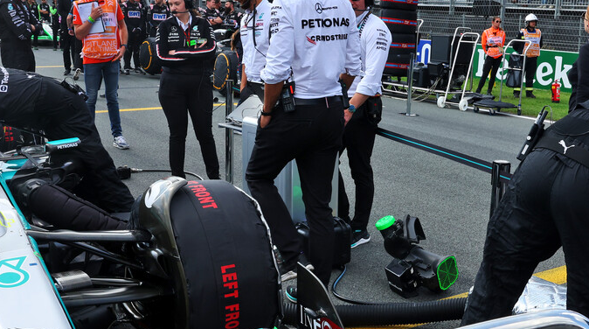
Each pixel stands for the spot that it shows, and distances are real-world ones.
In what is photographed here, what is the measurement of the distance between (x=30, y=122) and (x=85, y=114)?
0.36m

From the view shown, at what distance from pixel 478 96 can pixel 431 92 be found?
5.33 ft

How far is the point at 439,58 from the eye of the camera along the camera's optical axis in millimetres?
14416

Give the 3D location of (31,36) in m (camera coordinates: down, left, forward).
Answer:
(-1.66, 3.43, 9.92)

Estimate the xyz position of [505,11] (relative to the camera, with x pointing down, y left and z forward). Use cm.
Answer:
(-386, -536, 1838)

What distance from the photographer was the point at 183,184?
313 cm

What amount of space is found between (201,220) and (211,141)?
3.97 m

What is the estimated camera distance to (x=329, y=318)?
109 inches

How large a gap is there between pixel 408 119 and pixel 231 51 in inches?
116

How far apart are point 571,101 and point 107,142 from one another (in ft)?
18.9

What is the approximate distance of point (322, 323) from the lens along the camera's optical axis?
2783 millimetres

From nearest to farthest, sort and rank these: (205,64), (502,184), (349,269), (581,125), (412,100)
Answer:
(581,125) → (502,184) → (349,269) → (205,64) → (412,100)

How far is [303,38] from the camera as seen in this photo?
13.4 feet

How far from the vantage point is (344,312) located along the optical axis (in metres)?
3.81

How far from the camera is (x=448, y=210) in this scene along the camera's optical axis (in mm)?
6189

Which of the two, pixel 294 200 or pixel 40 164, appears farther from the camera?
pixel 294 200

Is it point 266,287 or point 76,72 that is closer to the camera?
point 266,287

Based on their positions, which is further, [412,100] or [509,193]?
[412,100]

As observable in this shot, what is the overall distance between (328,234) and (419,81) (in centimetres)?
1112

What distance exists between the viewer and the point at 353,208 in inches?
249

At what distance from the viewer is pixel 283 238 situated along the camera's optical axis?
4.21 meters

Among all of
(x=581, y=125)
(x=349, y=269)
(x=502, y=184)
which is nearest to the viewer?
(x=581, y=125)

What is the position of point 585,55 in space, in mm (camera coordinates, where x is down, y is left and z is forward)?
(-794, -2118, 5226)
